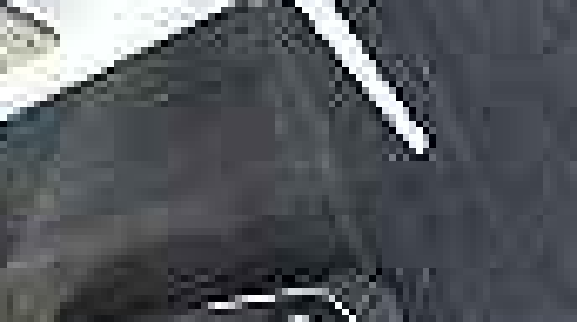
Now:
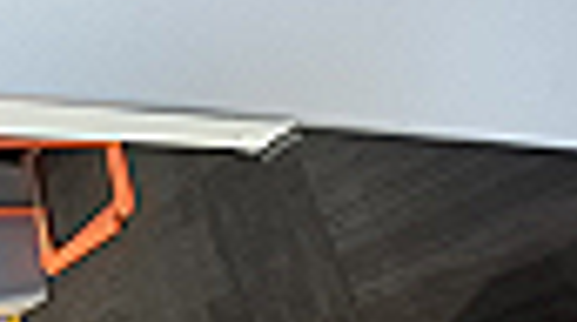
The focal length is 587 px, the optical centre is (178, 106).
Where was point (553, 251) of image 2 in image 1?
[145, 245]
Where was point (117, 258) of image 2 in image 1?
out of view
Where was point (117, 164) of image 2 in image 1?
out of view
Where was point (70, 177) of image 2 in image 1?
out of view
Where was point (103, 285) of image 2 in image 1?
out of view
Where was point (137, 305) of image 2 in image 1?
out of view
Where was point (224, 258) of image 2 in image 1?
out of view
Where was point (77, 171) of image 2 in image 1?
out of view
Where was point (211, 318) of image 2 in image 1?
out of view
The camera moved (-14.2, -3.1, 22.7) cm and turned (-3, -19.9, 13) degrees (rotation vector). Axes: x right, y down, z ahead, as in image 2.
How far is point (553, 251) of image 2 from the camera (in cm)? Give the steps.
Same point in image 1: (145, 245)
Lens distortion: small
Without the rotation = (145, 245) rotated by (3, 19.9, -13) degrees = (382, 199)
Disparity in x = 382 - 553 = -171 px
Pixels from centre = 382 - 178 = 204 px
Depth = (focal length * move right - pixels from centre * move ahead) / disparity = (587 * (-14.2) - 204 * 22.7) / (-171) = (-8335.4 - 4630.8) / (-171) = -12966.2 / (-171) = 75.8 cm
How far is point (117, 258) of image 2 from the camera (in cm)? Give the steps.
Same point in image 1: out of view, so can't triangulate
Depth: about 149.6 cm
